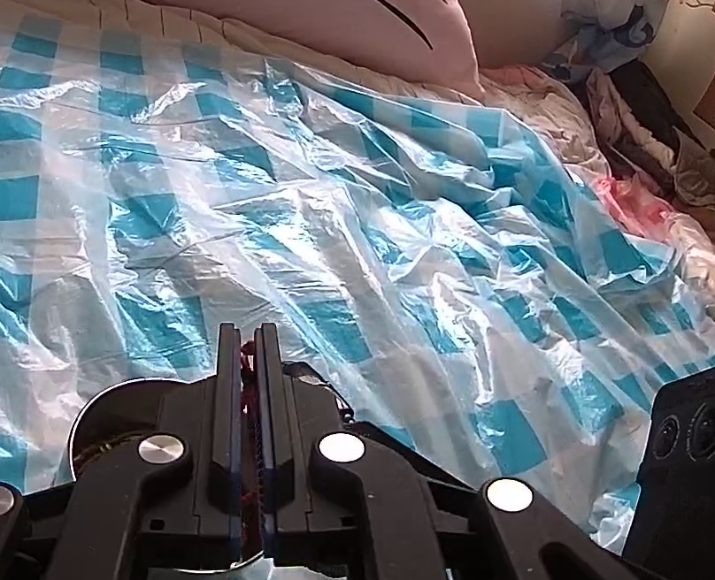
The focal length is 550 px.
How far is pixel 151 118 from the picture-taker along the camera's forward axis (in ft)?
1.68

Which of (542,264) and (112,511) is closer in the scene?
(112,511)

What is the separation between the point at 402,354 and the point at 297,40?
0.64m

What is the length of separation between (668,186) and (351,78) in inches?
34.34

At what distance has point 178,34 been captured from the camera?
685 mm

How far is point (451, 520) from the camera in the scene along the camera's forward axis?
8.0cm

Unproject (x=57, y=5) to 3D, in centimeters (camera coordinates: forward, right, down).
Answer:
(59.8, -40.8, -39.3)

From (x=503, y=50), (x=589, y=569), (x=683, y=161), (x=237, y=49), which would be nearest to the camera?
(x=589, y=569)

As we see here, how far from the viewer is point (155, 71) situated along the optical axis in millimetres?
593

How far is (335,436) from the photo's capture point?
0.09m

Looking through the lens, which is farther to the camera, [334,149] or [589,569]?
[334,149]

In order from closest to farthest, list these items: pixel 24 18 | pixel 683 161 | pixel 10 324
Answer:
pixel 10 324, pixel 24 18, pixel 683 161

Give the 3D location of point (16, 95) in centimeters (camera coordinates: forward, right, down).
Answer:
(41.9, -32.0, -18.0)

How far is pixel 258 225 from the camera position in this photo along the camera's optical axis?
42.9 centimetres

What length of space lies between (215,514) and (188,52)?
71.6cm

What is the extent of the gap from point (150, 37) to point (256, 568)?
67.1 cm

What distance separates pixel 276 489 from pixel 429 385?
290 millimetres

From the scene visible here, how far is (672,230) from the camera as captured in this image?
0.94 m

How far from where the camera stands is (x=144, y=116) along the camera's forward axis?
0.51 m

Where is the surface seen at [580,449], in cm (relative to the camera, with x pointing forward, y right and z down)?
(37.8, 17.2, 12.3)

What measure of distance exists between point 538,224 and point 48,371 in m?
0.61

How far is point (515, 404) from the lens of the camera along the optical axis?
1.273ft

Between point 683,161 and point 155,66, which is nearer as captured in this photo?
point 155,66
